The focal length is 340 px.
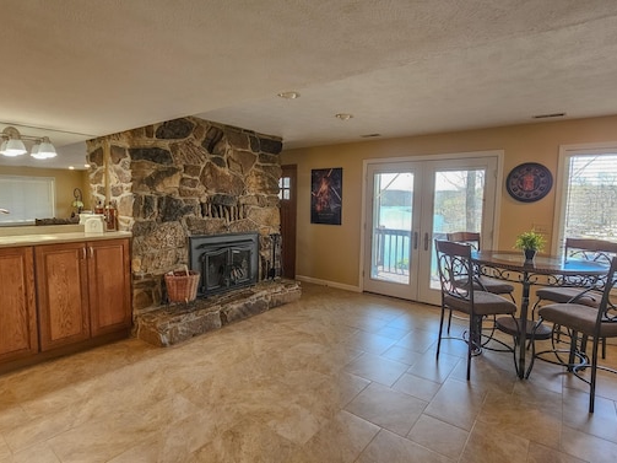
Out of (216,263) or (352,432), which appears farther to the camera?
(216,263)

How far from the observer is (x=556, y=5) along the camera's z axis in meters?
1.09

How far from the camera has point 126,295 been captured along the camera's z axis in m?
3.34

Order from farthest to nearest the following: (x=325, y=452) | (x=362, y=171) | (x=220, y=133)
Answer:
(x=362, y=171) > (x=220, y=133) > (x=325, y=452)

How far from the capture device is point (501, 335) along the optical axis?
3525mm

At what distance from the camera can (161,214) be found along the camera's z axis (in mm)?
3479

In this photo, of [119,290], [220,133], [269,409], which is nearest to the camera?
[269,409]

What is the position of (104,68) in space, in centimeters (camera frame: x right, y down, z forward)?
(-100, -80, 168)

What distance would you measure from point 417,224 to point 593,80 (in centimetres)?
241

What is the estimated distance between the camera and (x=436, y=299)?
446 cm

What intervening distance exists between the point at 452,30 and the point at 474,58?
102cm

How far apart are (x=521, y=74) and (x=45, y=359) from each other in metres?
4.32

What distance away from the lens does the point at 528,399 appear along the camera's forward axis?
7.73 feet

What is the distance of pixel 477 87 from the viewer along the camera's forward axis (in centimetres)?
262

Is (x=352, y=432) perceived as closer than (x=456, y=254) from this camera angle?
Yes

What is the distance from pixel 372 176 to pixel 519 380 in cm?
308

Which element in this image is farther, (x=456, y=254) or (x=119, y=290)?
(x=119, y=290)

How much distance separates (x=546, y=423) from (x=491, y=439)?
444 mm

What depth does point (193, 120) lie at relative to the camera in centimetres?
366

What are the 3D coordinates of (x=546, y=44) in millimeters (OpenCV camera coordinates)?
(1344, -1053, 1921)

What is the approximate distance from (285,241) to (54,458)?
4.41 meters

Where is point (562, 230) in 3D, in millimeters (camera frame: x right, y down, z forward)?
(2706, -13, 3624)

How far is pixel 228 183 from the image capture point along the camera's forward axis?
13.4 feet
